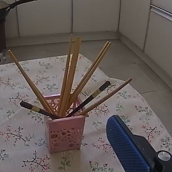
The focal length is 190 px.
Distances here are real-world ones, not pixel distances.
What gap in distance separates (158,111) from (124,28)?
0.77 meters

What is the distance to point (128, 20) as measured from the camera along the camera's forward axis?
1.31 meters

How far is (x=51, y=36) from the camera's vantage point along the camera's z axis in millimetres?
1355

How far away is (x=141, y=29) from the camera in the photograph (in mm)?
1176

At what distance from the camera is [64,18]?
129.5 centimetres

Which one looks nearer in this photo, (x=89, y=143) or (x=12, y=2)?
(x=89, y=143)

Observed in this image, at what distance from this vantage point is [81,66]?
0.64m

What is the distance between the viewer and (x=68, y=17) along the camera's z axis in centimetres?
129.9

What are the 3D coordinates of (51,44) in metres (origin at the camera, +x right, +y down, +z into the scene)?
(-0.258, -0.316, 1.379)

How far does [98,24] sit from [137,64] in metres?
0.45

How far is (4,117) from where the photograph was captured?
42.0cm

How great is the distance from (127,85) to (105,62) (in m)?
0.66

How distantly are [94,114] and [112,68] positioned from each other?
746 millimetres

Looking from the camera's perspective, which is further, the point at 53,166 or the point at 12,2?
the point at 12,2

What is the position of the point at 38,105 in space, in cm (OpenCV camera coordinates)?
(-12.2, 5.0, 46.8)

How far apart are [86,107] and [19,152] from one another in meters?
0.21

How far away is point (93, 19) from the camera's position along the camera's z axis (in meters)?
1.37

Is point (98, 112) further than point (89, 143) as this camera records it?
Yes

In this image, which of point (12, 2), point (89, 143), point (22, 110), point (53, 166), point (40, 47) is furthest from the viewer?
point (40, 47)

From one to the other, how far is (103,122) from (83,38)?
3.631ft

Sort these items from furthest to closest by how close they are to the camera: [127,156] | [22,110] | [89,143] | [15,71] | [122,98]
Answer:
[15,71]
[122,98]
[22,110]
[89,143]
[127,156]

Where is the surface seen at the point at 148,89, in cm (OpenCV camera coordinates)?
(36.8, 2.4, 103.4)

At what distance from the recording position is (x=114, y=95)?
0.54 m
